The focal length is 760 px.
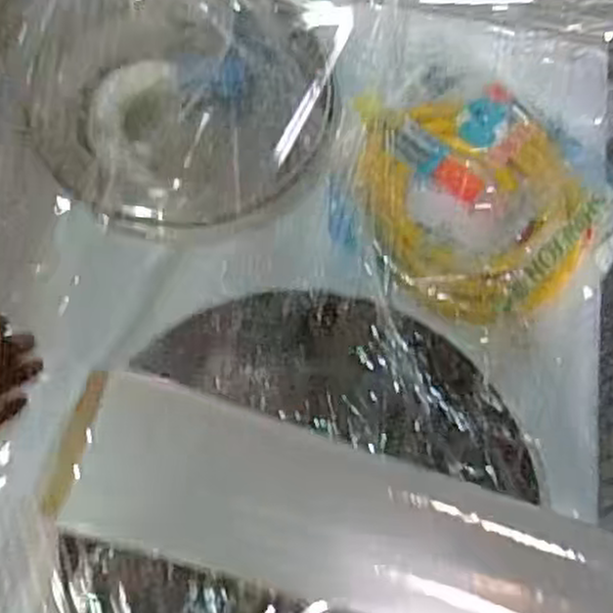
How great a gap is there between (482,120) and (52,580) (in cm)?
60.5

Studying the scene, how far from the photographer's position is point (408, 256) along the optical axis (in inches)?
29.83

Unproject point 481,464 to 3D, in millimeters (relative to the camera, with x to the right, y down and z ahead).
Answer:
(142, 128, 607)

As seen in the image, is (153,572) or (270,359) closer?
(153,572)

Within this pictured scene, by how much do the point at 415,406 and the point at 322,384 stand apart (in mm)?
80

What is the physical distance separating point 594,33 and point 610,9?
0.092ft

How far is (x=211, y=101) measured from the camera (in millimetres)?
826

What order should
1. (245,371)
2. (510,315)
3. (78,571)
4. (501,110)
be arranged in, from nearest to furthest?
1. (78,571)
2. (245,371)
3. (510,315)
4. (501,110)

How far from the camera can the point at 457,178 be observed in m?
0.78

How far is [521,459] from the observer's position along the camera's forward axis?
2.027 feet

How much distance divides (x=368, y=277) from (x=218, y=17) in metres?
0.32

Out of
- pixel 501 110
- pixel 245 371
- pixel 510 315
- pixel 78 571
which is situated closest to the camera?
pixel 78 571

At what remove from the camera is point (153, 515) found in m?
0.56

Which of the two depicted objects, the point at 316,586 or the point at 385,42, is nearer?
the point at 316,586

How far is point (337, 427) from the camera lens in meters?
0.62

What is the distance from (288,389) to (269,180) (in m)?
0.23

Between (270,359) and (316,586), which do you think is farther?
(270,359)

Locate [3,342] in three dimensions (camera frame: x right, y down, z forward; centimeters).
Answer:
(-22.1, 2.7, 55.8)

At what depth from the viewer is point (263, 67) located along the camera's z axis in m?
0.80

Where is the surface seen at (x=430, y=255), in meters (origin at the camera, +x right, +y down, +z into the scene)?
(0.123, -0.049, 0.759)

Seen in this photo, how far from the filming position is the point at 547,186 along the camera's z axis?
784mm

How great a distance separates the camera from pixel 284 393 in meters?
0.63

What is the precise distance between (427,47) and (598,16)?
20.0 cm
